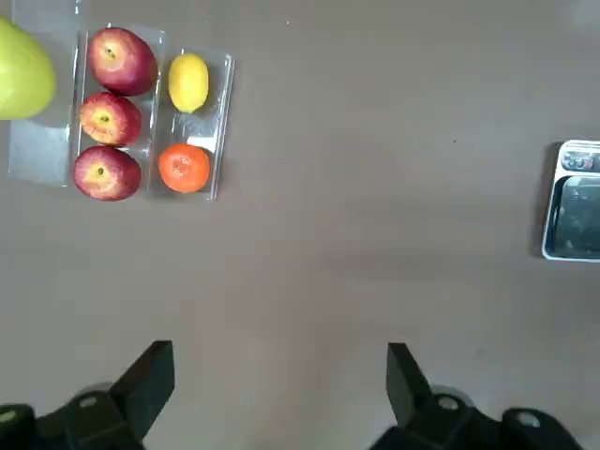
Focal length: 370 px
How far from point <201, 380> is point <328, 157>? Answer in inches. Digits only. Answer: 18.4
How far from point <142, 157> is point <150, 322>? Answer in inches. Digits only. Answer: 11.8
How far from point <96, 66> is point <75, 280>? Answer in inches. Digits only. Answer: 15.0
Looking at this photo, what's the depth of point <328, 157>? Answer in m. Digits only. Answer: 0.614
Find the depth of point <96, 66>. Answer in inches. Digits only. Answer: 17.7
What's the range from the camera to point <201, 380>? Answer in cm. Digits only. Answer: 67.3
